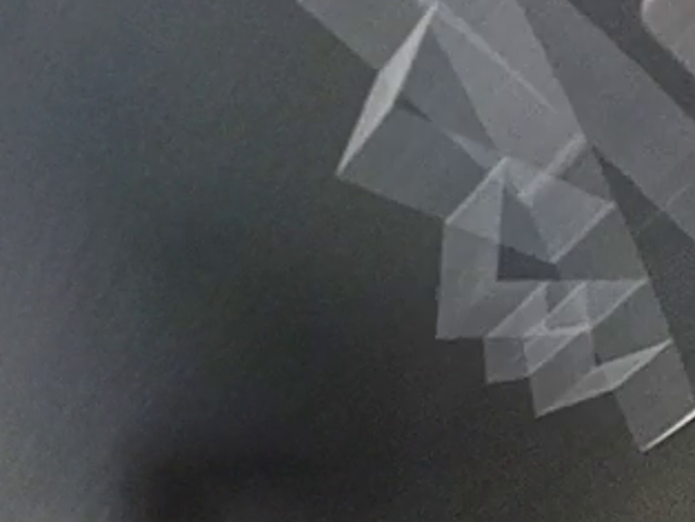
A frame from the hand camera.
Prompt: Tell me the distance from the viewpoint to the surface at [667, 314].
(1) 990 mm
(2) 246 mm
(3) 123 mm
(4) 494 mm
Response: (3) 123 mm

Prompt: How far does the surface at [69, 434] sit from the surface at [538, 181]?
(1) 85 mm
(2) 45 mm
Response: (1) 85 mm

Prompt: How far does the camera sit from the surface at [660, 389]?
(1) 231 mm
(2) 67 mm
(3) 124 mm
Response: (3) 124 mm

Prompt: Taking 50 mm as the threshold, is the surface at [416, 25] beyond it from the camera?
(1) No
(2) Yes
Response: (2) Yes

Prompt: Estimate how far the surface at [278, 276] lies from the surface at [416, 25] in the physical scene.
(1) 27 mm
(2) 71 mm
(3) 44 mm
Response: (3) 44 mm

